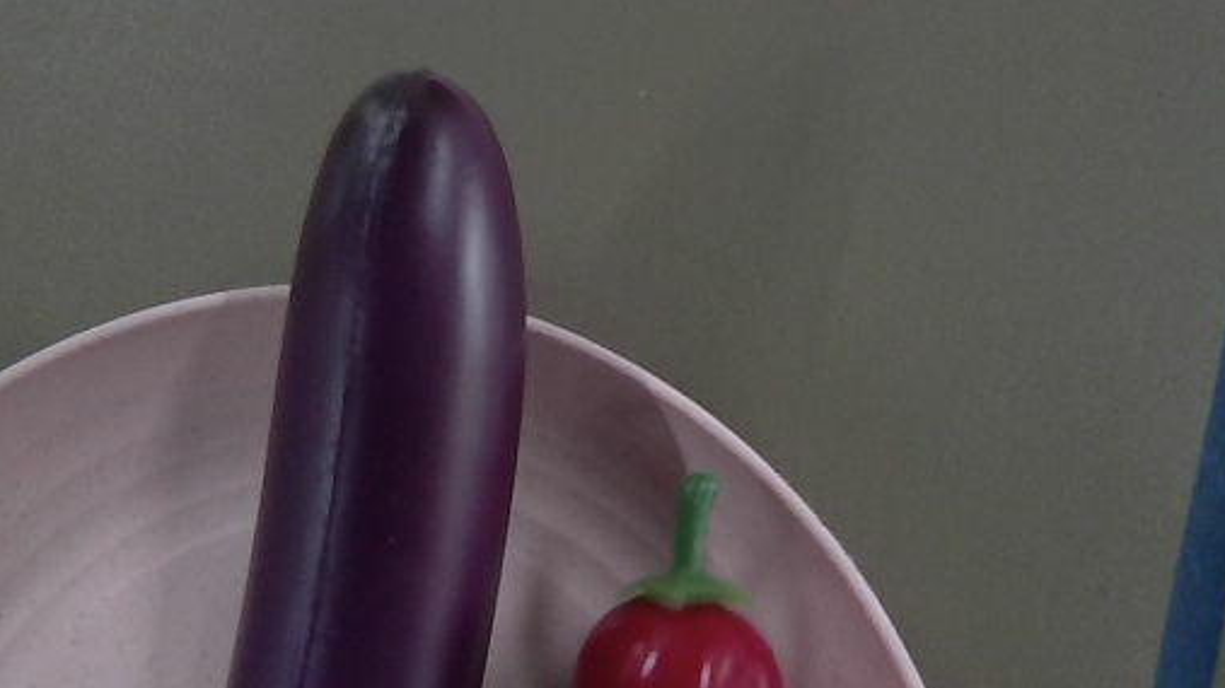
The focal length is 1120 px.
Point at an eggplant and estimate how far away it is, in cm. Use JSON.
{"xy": [385, 508], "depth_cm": 18.3}
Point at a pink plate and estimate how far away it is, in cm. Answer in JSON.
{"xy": [22, 599], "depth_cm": 21.9}
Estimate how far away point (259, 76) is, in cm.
26.3
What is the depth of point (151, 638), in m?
0.220
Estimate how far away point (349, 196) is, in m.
0.193
